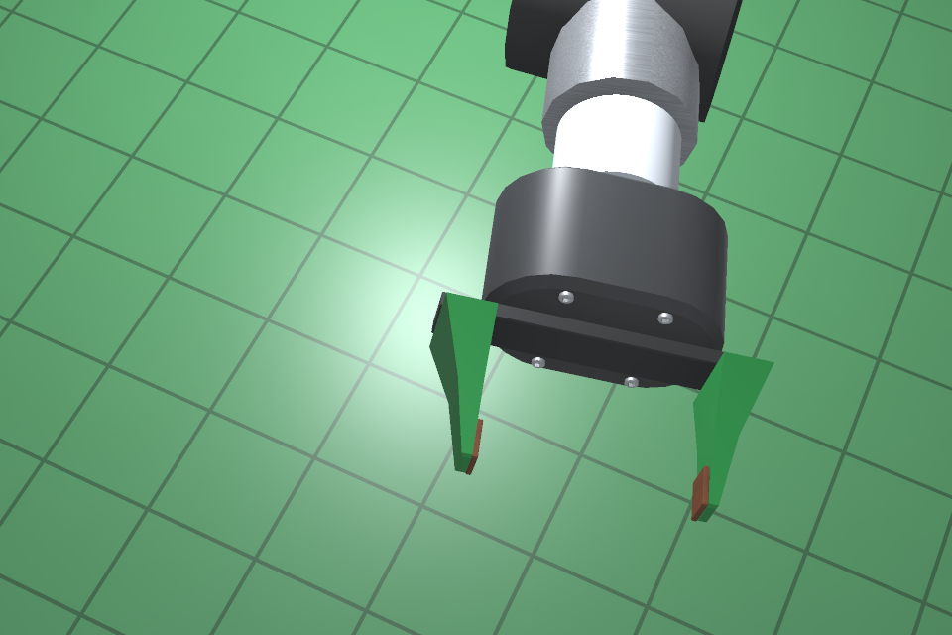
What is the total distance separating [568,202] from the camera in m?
0.514

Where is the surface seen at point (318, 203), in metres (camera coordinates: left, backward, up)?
(0.073, -0.703, 0.053)

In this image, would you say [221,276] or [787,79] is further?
[787,79]

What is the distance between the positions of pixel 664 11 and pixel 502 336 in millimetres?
150

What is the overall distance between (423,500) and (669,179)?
0.583ft

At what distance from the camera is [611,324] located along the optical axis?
1.674 ft

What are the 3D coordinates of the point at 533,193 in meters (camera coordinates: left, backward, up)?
(-0.020, -0.520, 0.042)

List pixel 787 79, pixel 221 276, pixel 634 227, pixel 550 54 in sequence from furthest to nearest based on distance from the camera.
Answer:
pixel 787 79
pixel 221 276
pixel 550 54
pixel 634 227

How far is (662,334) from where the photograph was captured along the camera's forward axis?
1.677 ft

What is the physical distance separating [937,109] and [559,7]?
25.4 centimetres

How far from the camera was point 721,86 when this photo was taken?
0.747 m

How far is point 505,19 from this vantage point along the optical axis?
765 millimetres

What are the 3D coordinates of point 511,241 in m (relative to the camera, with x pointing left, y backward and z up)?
(-0.012, -0.513, 0.026)

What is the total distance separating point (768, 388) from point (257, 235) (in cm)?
24.0

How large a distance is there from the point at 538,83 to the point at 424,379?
174 millimetres

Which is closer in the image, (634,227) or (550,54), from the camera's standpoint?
(634,227)

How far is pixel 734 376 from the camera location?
0.502 metres

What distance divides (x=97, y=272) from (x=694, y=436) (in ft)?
0.903

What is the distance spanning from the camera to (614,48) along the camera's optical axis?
21.95 inches

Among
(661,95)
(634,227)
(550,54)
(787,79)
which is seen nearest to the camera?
(634,227)

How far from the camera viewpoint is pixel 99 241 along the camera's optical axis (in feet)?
2.260

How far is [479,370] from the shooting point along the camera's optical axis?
49.0cm

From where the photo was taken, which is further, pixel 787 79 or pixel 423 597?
pixel 787 79
